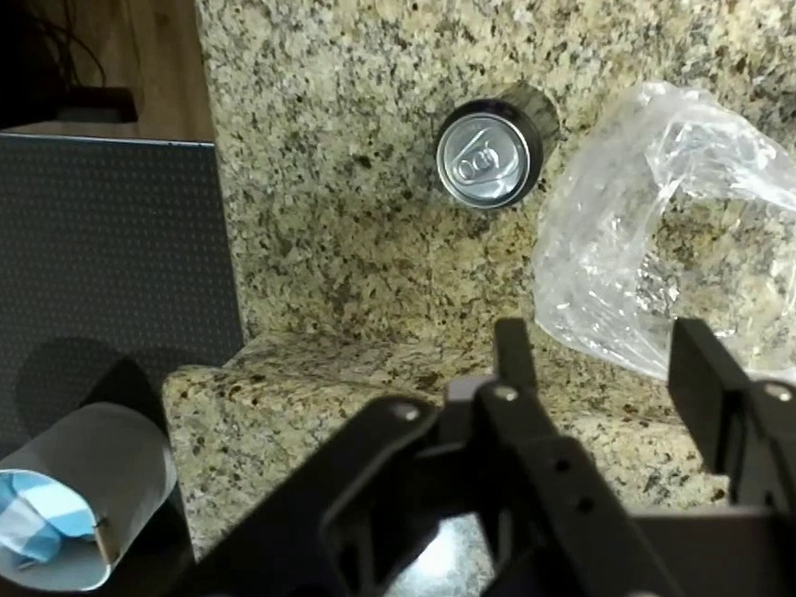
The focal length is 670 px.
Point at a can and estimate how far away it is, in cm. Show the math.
Pixel: (497, 135)
Edges: (481, 99), (518, 201)
Span in the image = √((518 − 481)² + (201 − 99)²) = 109 px
True span ≈ 6.1 cm
Distance = focal length × true span / span in the image = 670 × 6.1 / 109 = 37.5 cm
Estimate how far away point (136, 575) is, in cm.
181.4
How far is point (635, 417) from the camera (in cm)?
46.0
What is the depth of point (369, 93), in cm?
50.3
